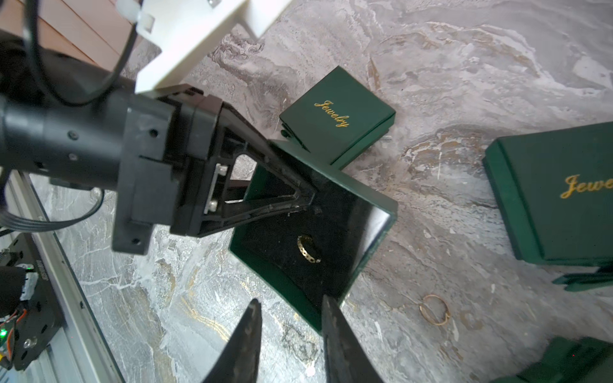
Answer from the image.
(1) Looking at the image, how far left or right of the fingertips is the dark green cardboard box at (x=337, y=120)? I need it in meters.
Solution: Right 0.041 m
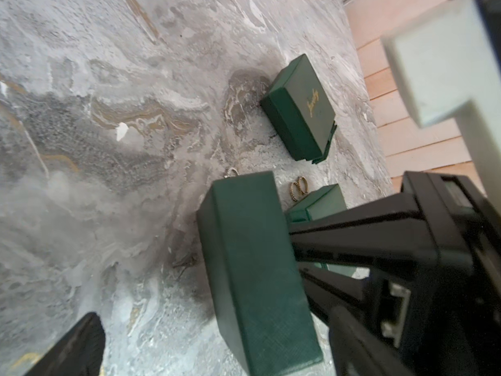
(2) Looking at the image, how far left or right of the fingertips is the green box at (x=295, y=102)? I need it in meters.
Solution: Right 0.078 m
